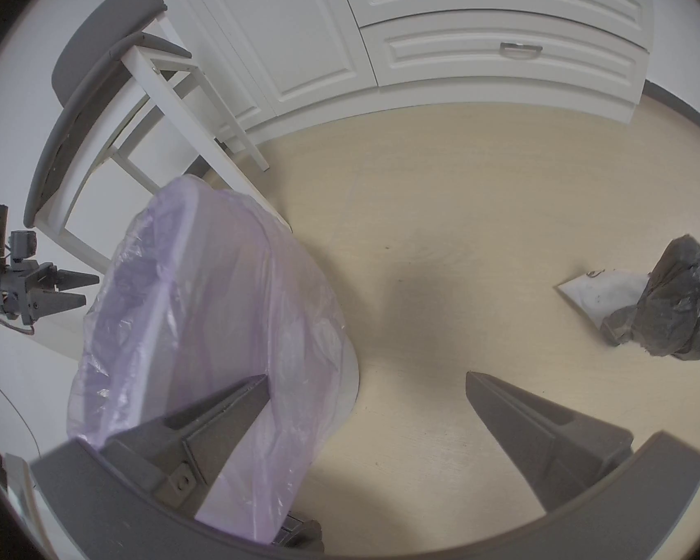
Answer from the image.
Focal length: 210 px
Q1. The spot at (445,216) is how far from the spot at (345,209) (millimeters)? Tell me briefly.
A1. The distance of the spot at (345,209) from the spot at (445,216) is about 189 mm.

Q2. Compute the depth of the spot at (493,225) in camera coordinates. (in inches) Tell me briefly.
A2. The camera is separated from the spot at (493,225) by 10.8 in.

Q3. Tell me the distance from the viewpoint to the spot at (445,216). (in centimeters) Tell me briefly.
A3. The depth of the spot at (445,216) is 31.3 cm.

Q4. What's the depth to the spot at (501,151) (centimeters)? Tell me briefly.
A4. The spot at (501,151) has a depth from the camera of 32.7 cm.

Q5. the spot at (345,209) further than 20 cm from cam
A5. yep

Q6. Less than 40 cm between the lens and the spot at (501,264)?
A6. yep

